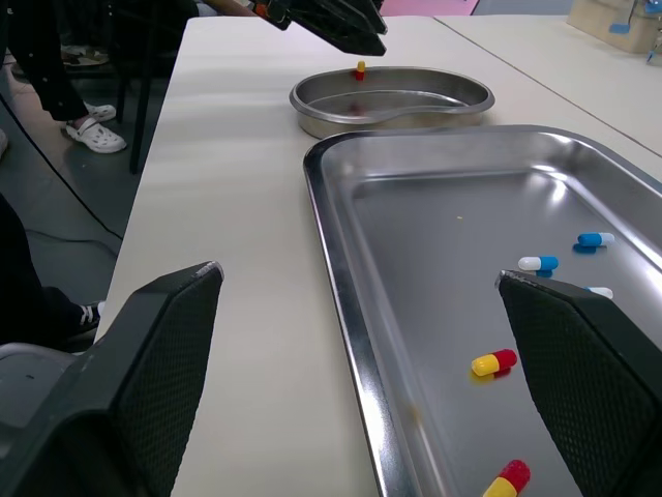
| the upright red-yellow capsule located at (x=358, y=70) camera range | 15.2 in |
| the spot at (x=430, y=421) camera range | 5.8 in |
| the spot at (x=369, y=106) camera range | 14.5 in |
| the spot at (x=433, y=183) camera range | 10.9 in |
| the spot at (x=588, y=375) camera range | 2.7 in |
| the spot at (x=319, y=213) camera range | 8.3 in |
